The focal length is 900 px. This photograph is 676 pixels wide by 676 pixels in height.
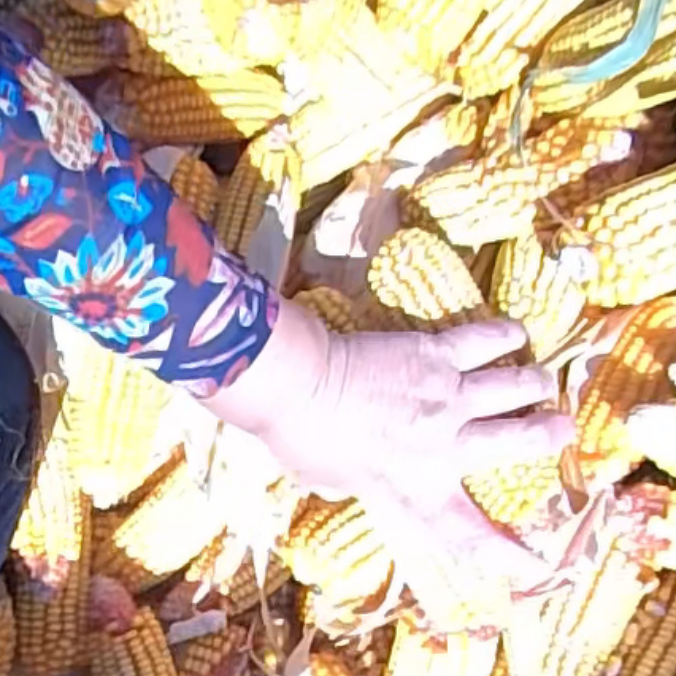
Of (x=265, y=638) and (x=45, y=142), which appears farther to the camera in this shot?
(x=265, y=638)

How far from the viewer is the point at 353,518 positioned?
51.3cm

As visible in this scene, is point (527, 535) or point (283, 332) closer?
point (283, 332)

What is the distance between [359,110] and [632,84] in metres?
0.181

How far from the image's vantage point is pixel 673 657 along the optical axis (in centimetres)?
48.2

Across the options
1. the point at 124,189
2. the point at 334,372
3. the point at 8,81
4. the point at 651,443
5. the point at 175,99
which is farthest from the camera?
the point at 175,99

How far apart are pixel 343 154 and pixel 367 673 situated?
0.340 m

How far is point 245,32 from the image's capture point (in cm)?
47.1

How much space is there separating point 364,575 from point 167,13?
0.330 metres

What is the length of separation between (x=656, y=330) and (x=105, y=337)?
0.316 meters

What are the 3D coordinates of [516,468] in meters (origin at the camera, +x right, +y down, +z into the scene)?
(0.083, 0.062, 0.429)

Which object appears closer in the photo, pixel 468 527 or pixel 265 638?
pixel 468 527

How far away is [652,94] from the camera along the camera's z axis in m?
0.467

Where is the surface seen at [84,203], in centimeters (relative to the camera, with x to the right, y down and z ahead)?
(-8.8, -4.6, 30.6)

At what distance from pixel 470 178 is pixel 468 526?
206 millimetres

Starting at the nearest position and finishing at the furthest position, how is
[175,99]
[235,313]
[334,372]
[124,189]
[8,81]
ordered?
[8,81] < [124,189] < [235,313] < [334,372] < [175,99]

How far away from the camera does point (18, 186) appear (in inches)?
11.46

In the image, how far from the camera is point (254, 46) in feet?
1.572

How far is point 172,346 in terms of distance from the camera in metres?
0.363

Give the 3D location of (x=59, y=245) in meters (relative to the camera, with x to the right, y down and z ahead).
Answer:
(-0.100, -0.033, 0.314)

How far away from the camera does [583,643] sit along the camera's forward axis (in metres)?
0.485

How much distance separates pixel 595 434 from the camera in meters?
0.500

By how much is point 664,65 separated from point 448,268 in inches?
5.29
